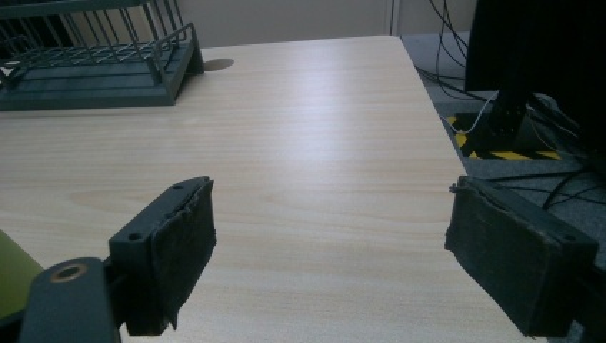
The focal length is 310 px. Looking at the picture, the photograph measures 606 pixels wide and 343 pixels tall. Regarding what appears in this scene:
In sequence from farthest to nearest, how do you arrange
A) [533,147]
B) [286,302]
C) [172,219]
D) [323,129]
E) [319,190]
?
[533,147] → [323,129] → [319,190] → [286,302] → [172,219]

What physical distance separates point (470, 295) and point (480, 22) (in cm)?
134.3

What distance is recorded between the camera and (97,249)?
0.584 ft

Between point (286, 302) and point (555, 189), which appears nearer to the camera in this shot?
point (286, 302)

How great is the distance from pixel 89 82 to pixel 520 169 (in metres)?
1.31

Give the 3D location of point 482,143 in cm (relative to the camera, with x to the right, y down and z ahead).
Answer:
(73.5, -11.3, 126.4)

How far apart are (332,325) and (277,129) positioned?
0.572 feet

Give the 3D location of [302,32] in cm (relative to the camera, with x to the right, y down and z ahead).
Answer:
(-0.1, -68.0, 151.3)

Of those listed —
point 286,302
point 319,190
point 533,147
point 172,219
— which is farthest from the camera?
point 533,147

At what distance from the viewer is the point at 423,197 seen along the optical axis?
188 millimetres

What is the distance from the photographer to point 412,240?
0.537ft

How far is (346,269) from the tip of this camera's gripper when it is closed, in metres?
0.06

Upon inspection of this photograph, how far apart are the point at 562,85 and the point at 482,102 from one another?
0.32 metres

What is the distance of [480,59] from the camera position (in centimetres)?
124.6

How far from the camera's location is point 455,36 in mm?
1404

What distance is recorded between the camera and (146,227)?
66 mm

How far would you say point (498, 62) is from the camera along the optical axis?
4.019 ft

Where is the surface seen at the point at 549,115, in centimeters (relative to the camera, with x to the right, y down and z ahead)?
(97.2, -22.2, 121.2)

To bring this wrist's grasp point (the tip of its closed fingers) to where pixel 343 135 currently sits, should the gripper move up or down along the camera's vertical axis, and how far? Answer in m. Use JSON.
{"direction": "up", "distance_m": 0.036}

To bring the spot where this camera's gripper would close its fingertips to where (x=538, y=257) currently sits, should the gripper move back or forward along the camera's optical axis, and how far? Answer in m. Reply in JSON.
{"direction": "back", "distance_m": 0.048}

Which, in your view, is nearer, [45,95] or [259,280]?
[259,280]

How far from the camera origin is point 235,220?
0.614 ft

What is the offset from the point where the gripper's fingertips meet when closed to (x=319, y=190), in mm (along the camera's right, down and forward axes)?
(2, 6, 90)

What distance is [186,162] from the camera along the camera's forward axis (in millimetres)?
242

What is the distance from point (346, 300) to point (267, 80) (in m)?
0.28

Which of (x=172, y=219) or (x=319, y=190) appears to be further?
(x=319, y=190)

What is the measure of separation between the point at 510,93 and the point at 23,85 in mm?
1427
